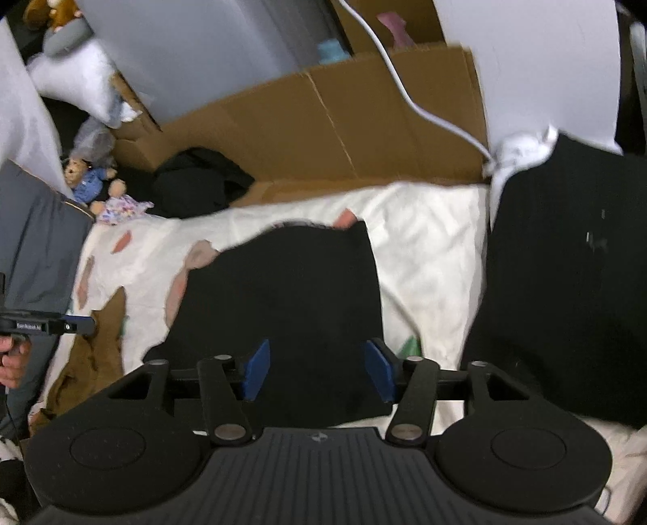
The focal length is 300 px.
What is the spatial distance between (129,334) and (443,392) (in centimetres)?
61.2

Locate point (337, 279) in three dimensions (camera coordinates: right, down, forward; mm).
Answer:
(21, 7, 363)

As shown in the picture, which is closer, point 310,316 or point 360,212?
point 310,316

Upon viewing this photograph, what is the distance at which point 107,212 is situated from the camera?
764mm

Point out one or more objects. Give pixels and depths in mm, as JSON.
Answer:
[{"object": "garment", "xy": [283, 290], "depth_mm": 387}]

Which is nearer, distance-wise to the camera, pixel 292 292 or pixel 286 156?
pixel 292 292

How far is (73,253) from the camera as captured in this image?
660mm

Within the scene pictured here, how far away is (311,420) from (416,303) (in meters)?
0.171

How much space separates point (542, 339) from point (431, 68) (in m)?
0.320

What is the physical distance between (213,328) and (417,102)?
41.9 centimetres

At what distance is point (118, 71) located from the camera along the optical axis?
539mm

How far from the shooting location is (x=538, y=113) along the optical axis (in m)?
0.263

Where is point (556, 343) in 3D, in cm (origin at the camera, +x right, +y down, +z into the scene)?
(19.6, 5.9, 18.6)

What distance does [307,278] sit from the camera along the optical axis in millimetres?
380

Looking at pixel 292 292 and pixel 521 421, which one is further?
pixel 292 292

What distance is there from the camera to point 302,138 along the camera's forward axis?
498mm

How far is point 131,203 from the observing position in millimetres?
814

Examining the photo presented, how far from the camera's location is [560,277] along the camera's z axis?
0.201m
